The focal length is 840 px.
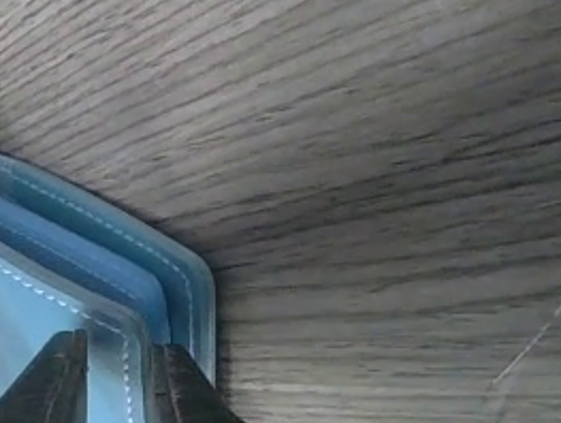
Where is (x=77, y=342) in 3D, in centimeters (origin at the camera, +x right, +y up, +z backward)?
(-3.2, -2.1, -13.0)

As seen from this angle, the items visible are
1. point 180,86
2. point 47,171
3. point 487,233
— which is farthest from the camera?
point 47,171

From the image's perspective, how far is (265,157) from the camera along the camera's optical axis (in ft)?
0.44

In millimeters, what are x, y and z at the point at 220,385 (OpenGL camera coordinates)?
(-12, -35, -166)

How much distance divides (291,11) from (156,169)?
4.4 centimetres

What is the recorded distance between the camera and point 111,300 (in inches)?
5.72

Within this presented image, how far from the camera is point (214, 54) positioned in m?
0.13

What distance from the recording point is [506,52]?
0.10m

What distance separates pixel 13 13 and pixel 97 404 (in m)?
0.08

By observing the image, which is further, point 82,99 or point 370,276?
point 82,99

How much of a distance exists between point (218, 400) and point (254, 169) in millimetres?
43

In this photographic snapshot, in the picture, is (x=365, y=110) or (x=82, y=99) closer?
(x=365, y=110)

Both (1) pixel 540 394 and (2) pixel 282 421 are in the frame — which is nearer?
(1) pixel 540 394

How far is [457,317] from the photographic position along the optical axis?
0.408ft

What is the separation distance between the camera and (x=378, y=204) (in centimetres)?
12.4

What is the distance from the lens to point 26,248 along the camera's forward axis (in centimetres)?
15.8

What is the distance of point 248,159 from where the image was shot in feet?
0.45

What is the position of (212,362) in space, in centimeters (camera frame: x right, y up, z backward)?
(-1.3, -2.8, -15.6)

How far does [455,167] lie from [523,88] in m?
0.01

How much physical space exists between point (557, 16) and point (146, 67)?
67 mm

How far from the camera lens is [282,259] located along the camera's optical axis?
5.54 inches

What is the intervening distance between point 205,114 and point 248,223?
20 millimetres

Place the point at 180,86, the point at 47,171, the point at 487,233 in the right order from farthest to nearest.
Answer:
1. the point at 47,171
2. the point at 180,86
3. the point at 487,233
